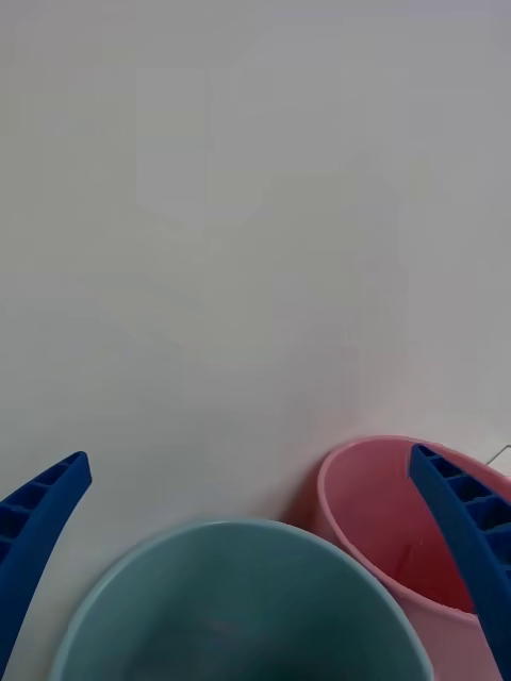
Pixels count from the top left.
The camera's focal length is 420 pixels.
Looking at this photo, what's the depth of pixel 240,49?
18.0 centimeters
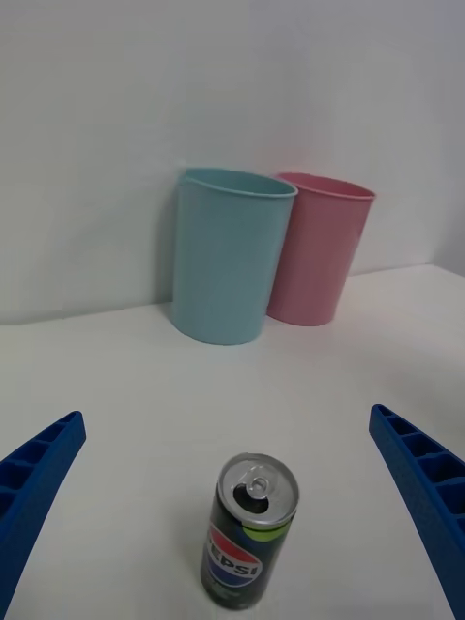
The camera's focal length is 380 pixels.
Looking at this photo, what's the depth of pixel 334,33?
59.0 centimeters
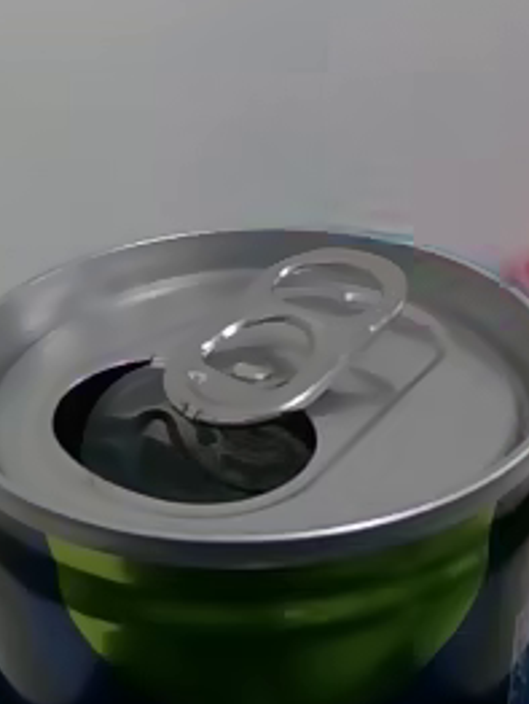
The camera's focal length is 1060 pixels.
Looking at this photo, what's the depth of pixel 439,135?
51.4 centimeters
